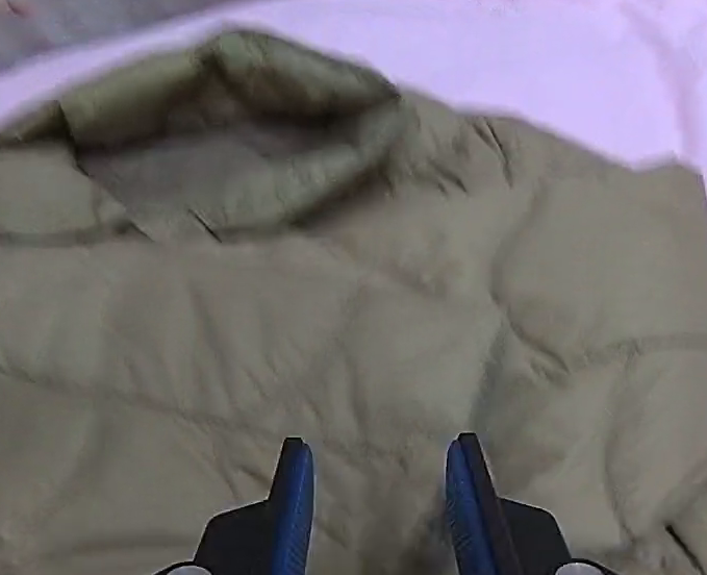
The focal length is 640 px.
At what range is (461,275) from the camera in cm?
24.5

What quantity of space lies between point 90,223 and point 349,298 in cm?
16.2

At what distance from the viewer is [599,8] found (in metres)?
0.441

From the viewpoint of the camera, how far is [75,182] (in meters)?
0.332

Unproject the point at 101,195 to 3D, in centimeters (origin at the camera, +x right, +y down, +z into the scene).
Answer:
(-13.7, -5.0, 33.0)

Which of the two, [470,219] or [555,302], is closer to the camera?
[555,302]

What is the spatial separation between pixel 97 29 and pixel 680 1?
1.660 feet

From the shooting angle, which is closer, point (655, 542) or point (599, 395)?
point (655, 542)

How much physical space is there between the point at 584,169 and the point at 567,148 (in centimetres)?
1.8

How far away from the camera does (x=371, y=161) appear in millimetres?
282

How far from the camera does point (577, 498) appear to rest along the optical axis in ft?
0.535

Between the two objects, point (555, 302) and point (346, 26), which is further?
point (346, 26)

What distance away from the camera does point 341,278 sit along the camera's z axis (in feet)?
0.793

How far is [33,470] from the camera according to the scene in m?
0.195

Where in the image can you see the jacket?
(217, 351)

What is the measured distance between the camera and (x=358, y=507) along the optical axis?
0.173 meters

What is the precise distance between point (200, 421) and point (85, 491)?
1.79 inches

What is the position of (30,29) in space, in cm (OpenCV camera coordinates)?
(-31.1, -24.7, 53.0)
